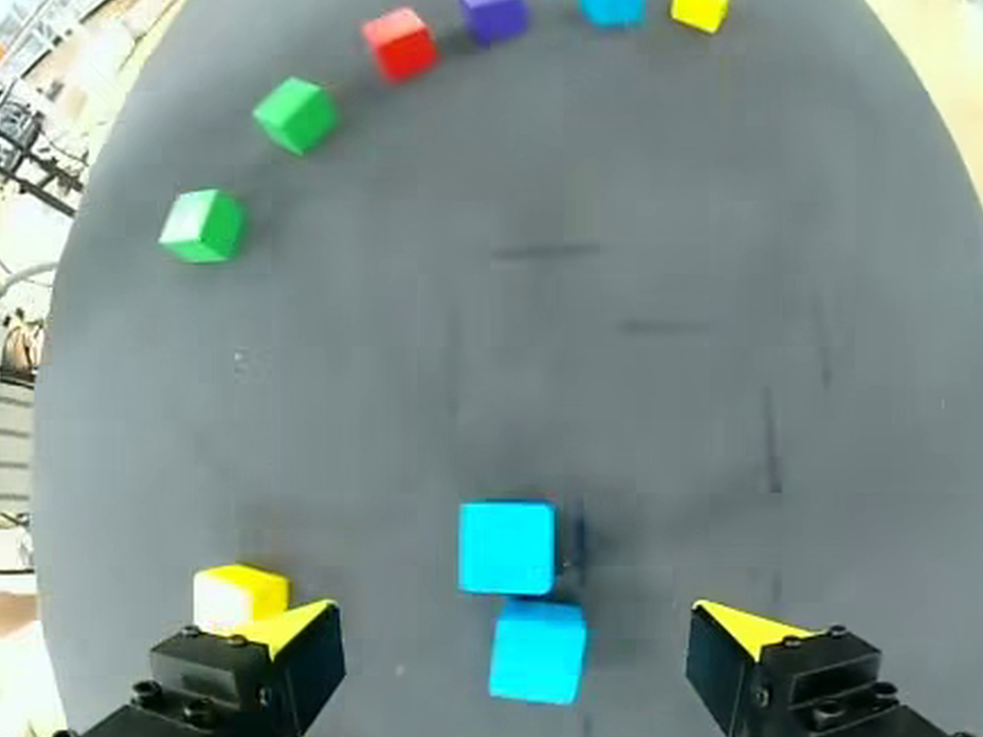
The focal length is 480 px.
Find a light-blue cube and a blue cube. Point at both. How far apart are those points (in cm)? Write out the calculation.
Light-blue cube: pixel (541, 637), depth ≈ 15.1 cm
Blue cube: pixel (505, 537), depth ≈ 15.7 cm
Gap across the image ≈ 3.6 cm
Depth gap = 15.7 - 15.1 = 0.6 cm
Total distance = √(gap across the image² + depth gap²) = √(3.6² + 0.6²) = 3.6 cm
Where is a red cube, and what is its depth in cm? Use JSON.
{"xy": [397, 39], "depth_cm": 18.3}
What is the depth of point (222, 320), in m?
0.201
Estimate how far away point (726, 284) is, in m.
0.190
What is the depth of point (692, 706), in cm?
17.6
